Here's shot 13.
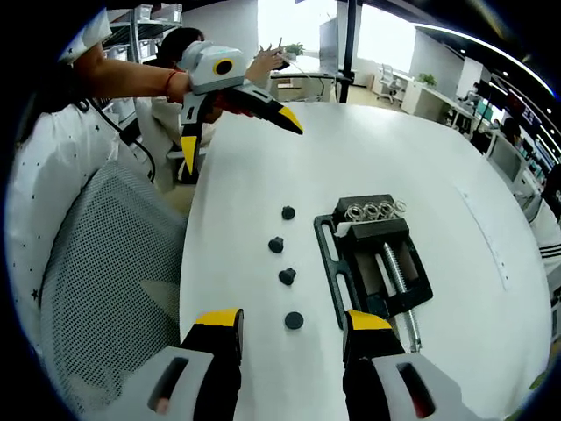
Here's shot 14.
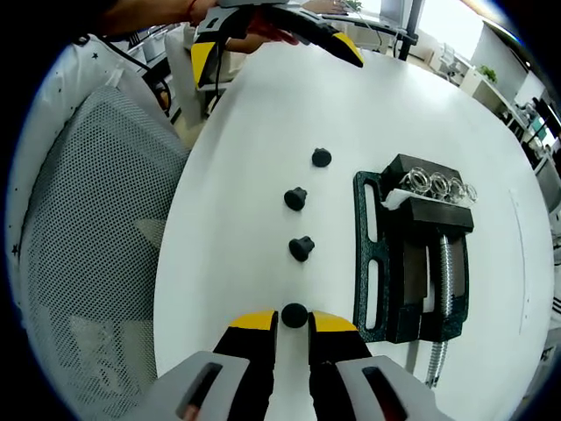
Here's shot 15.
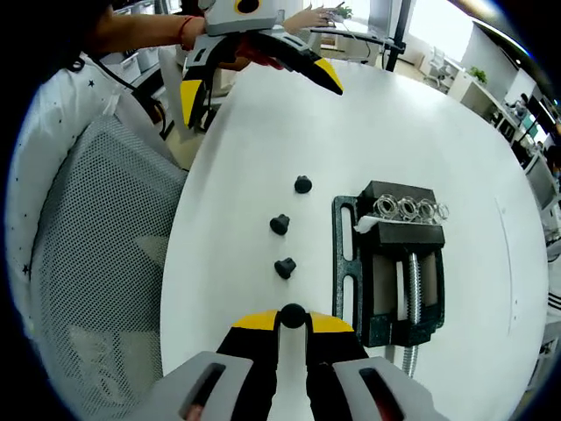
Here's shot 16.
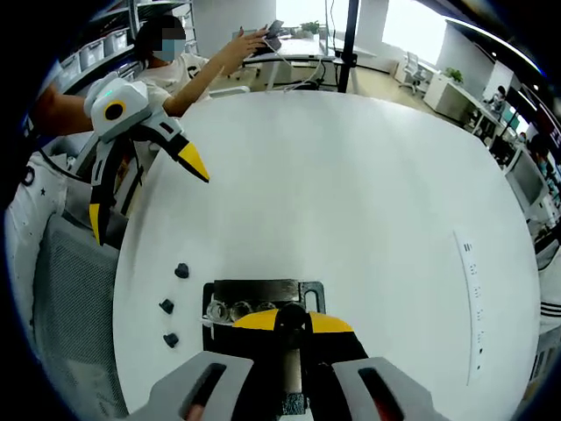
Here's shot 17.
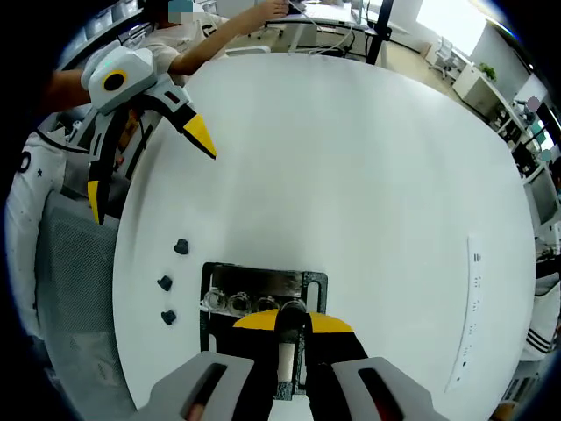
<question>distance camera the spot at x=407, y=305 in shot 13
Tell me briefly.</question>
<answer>About 0.145 m from the camera.</answer>
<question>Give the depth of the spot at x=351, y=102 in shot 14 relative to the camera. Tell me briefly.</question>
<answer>Close to 0.217 m.</answer>
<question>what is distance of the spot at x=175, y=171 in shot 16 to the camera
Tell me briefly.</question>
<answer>Its depth is about 0.289 m.</answer>
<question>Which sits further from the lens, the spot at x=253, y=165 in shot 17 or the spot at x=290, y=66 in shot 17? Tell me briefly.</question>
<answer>The spot at x=290, y=66 in shot 17 is the more distant one.</answer>
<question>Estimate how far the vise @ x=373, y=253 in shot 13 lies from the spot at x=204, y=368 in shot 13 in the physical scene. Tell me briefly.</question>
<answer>Approximately 0.205 m.</answer>
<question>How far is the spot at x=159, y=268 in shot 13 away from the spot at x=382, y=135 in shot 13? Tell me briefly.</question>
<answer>About 0.577 m apart.</answer>
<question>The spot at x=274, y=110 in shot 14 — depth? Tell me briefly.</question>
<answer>It's about 0.210 m away.</answer>
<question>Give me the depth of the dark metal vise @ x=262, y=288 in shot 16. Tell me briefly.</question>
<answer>0.159 m, roughly.</answer>
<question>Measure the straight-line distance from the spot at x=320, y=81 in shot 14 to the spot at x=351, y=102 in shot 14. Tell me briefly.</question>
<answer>About 0.075 m apart.</answer>
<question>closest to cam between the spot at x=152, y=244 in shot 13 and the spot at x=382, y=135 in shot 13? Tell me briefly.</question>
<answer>The spot at x=152, y=244 in shot 13, by the look of it.</answer>
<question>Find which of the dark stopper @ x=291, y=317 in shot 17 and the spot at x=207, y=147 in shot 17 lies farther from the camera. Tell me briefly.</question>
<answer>That's the spot at x=207, y=147 in shot 17.</answer>
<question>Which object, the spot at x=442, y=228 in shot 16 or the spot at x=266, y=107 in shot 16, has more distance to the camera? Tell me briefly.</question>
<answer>The spot at x=266, y=107 in shot 16 is more distant.</answer>
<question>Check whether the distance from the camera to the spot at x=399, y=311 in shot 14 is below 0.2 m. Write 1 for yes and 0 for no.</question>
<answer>1</answer>
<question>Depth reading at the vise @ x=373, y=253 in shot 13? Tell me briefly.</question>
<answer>The depth is 0.203 m.</answer>
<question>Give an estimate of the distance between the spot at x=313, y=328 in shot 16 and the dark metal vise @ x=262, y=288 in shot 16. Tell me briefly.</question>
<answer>Roughly 0.085 m.</answer>
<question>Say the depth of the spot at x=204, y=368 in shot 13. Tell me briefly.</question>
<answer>Somewhere near 0.046 m.</answer>
